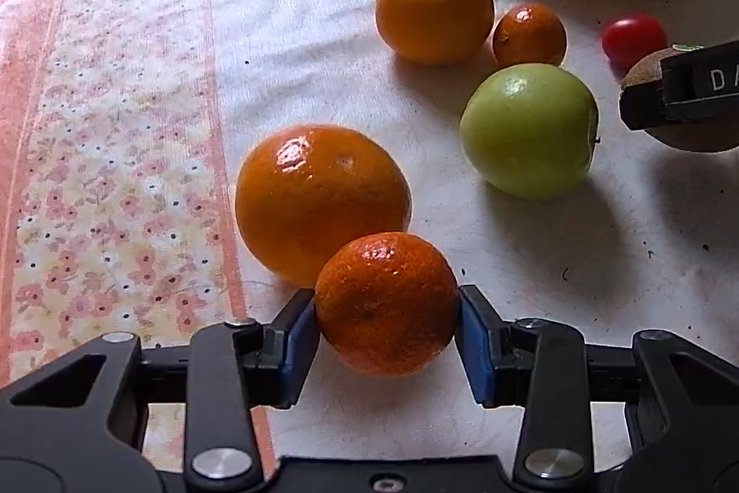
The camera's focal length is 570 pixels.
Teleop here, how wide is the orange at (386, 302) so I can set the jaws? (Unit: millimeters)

35 millimeters

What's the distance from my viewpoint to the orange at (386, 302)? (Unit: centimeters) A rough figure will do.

13 centimeters

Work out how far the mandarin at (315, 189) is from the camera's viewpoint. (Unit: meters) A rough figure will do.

0.18 meters

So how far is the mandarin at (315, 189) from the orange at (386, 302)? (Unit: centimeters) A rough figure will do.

6 centimeters

